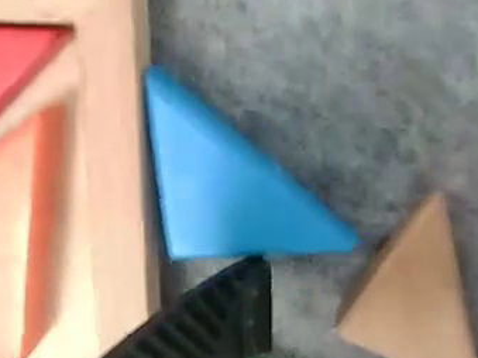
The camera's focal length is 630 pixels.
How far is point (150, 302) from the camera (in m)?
0.122
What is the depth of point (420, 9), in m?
0.113
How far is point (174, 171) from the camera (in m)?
0.112
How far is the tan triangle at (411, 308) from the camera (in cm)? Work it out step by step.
Actual size ≈ 2.5 cm
Edge pixels: (337, 323), (466, 297)
Size in pixels = √((466 - 337)² + (323 - 297)²) = 132 px
Distance = focal length · actual size / size in pixels = 630 · 2.5 / 132 = 11.9 cm
